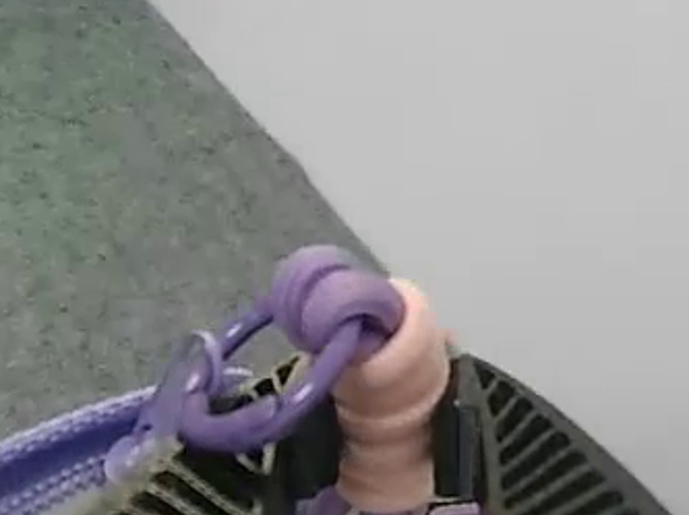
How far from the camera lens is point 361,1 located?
0.497 metres

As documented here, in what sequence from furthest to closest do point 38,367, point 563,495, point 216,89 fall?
point 216,89 → point 38,367 → point 563,495

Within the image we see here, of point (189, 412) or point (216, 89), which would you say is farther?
point (216, 89)

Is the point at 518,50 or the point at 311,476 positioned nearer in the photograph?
the point at 311,476

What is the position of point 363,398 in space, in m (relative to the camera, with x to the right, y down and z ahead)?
(0.002, 0.018, 0.119)

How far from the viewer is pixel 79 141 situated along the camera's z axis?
49.4 centimetres

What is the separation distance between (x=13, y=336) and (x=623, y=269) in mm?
281

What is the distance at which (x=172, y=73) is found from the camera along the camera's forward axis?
0.558 m

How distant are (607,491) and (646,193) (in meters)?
0.364

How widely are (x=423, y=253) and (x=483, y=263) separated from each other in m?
0.037

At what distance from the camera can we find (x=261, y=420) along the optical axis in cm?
11.1

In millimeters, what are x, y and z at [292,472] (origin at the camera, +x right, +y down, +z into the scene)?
(-6, 26, 117)

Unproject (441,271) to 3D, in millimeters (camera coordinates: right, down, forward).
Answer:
(54, 8, 519)

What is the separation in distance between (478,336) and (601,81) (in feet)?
0.532

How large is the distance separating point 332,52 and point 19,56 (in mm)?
163

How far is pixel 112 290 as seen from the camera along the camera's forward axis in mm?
444

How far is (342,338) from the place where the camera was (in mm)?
115

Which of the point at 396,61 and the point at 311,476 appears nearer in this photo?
the point at 311,476

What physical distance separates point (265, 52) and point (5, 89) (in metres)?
0.139

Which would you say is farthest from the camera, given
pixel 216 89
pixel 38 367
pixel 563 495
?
pixel 216 89

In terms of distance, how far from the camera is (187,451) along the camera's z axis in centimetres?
11.4

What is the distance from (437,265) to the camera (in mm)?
520

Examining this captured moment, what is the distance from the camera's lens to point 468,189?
49.5 cm
